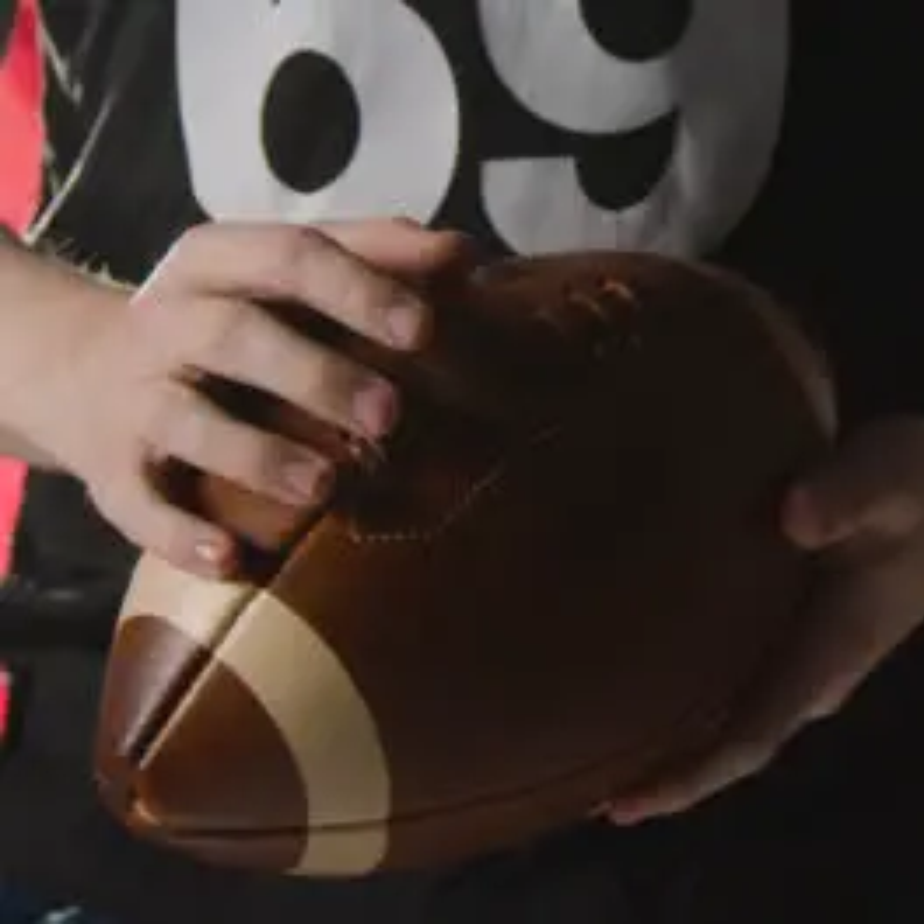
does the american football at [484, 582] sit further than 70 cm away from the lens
Yes.
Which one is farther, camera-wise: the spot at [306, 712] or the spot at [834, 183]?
The spot at [834, 183].
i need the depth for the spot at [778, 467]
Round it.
148 cm.
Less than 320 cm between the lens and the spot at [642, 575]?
Yes.
